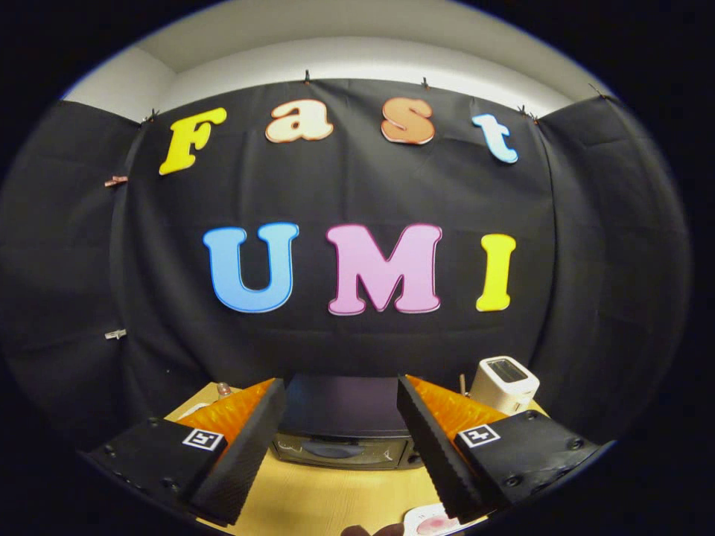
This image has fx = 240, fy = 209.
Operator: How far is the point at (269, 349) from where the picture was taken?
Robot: 68.1 cm
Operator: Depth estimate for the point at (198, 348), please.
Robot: 67.0 cm
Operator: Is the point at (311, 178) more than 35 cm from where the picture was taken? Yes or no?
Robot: yes
